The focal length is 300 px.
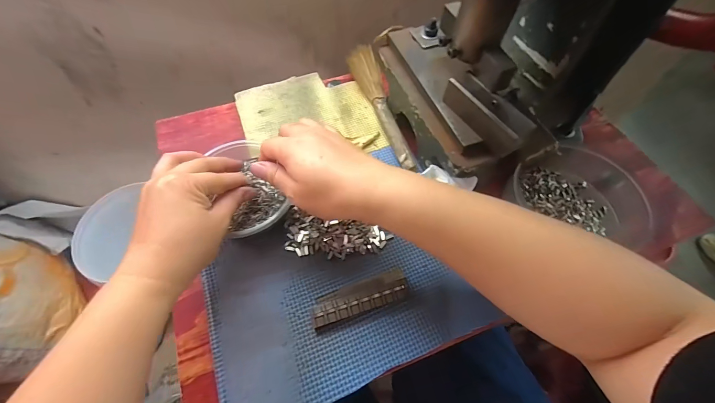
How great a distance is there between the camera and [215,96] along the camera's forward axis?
2.128ft

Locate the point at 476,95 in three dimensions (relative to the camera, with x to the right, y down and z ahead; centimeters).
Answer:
(12.0, -10.6, 30.2)

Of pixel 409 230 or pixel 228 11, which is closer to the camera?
pixel 409 230

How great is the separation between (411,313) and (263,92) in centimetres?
36.3

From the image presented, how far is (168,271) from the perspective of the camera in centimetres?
21.9

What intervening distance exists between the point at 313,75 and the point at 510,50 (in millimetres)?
272

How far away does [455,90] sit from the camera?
301 millimetres

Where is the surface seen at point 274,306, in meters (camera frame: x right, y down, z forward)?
(-0.081, 0.102, 0.294)

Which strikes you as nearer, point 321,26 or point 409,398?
point 409,398

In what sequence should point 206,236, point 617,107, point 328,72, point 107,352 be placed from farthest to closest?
point 617,107 > point 328,72 > point 206,236 > point 107,352

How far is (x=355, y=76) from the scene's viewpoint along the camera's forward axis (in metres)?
0.45

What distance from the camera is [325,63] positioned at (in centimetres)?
61.0

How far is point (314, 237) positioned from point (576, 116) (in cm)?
35.3

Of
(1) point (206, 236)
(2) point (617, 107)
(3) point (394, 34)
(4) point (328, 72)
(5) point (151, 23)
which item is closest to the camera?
(1) point (206, 236)

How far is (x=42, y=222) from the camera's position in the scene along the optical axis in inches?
31.43

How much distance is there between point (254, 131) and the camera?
40.4 cm

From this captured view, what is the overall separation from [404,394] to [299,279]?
10.11 inches

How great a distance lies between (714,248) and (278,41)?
1.66m

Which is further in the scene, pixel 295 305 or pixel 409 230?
pixel 295 305

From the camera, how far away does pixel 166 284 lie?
21.9cm

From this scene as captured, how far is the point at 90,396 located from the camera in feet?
0.59

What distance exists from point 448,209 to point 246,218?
20.3cm

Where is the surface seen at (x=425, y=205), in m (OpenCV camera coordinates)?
(0.048, 0.003, 0.212)
